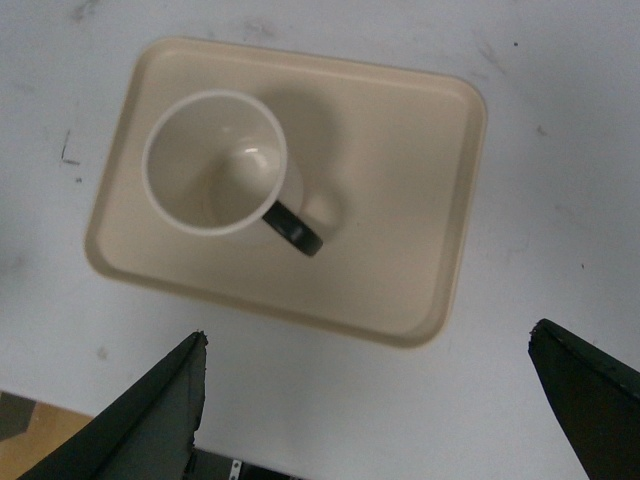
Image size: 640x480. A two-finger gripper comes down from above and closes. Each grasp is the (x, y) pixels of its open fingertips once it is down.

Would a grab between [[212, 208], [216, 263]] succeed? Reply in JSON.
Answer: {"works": true}

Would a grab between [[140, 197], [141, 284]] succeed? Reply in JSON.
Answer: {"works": false, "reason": "misses"}

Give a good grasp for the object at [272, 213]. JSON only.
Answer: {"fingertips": [[265, 177], [313, 161]]}

